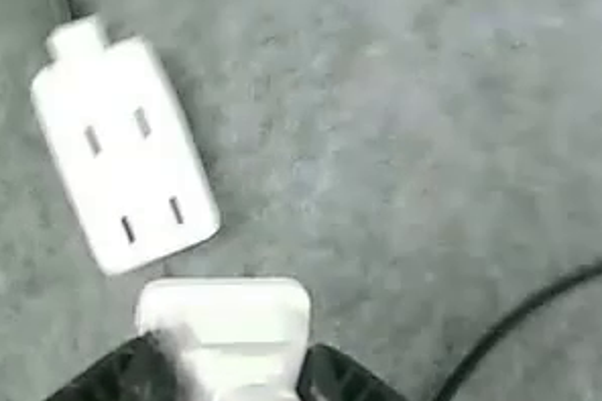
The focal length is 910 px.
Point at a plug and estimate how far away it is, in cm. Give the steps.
Pixel: (108, 110)
Edge pixels: (75, 22), (163, 256)
Apparent span = sqrt((163 - 75)^2 + (256 - 22)^2) = 250 px
Actual span: about 5.8 cm
Distance from the camera = focal length * actual span / apparent span = 910 * 5.8 / 250 = 21.1 cm
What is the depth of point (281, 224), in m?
0.241
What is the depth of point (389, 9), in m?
0.239
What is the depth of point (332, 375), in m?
0.128
